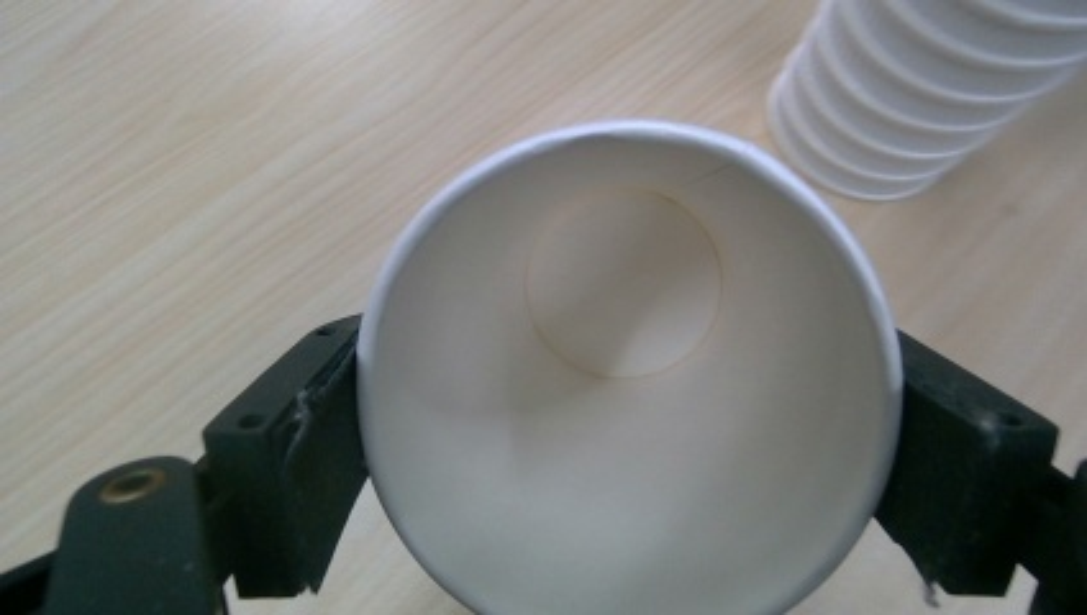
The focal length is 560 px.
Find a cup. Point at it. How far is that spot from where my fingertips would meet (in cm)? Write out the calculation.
Where the fingertips would meet: at (591, 344), depth ≈ 11.4 cm
Cup: at (631, 370), depth ≈ 13.8 cm
Ahead = object depth - fingertip depth = 13.8 - 11.4 = 2.4 cm
Right of the fingertips ≈ 1.2 cm
Down from the fingertips ≈ 0.8 cm
Straight-line distance = √(ahead² + right² + down²) = √(2.4² + 1.2² + 0.8²) = 2.8 cm
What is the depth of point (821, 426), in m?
0.09
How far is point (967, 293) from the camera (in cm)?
21.9
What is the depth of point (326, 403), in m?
0.07
